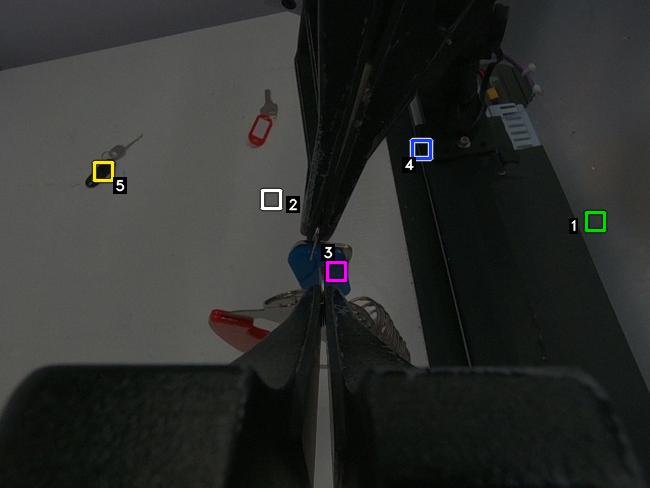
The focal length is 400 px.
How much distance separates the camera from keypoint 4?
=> It's roughly 46.0 cm from the lens.
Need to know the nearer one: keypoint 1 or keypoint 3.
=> The closer one is keypoint 3.
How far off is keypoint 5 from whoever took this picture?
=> About 52.4 cm from the camera.
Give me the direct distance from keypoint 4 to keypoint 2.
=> Straight line: 18.3 cm.
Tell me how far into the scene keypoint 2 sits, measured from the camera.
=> 46.4 cm.
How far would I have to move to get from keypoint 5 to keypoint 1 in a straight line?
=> ~58.2 cm
